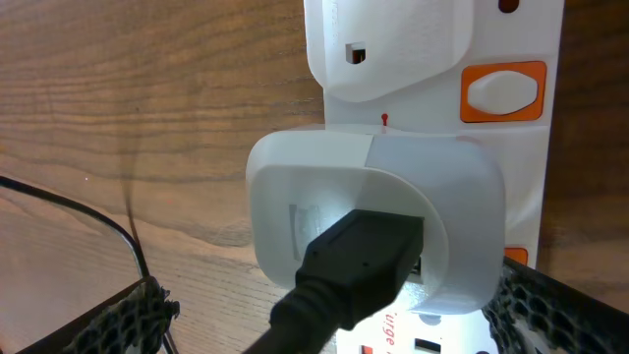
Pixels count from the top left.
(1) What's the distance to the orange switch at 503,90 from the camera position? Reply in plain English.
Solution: Close to 85 millimeters.
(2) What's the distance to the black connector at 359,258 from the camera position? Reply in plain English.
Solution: Close to 51 millimeters.
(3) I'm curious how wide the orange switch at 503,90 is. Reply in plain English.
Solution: 21 millimeters wide.
